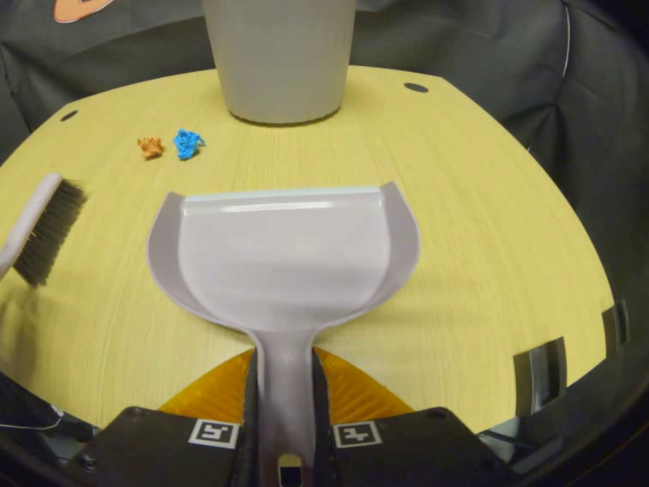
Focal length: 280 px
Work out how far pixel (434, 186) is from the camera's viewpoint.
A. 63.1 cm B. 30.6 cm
B
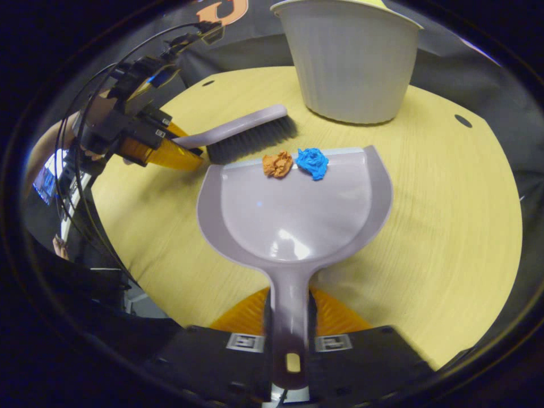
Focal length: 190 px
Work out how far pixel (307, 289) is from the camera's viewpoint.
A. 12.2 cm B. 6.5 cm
A
